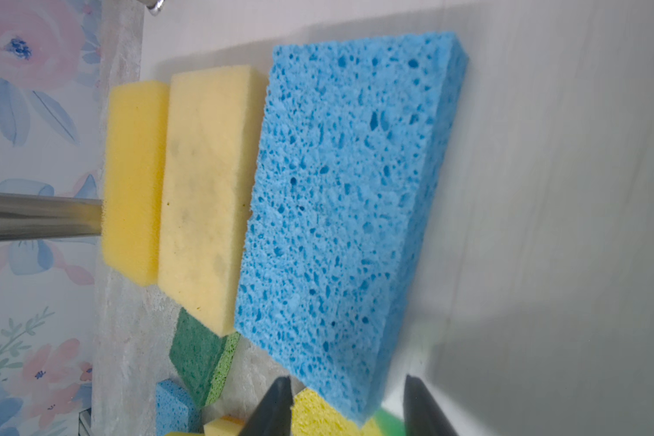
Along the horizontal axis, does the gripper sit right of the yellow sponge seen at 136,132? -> Yes
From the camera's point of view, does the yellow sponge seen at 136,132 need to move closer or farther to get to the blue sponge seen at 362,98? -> Closer
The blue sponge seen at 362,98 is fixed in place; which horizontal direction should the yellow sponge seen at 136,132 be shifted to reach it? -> Right
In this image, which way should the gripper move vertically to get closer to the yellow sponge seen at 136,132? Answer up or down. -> Up
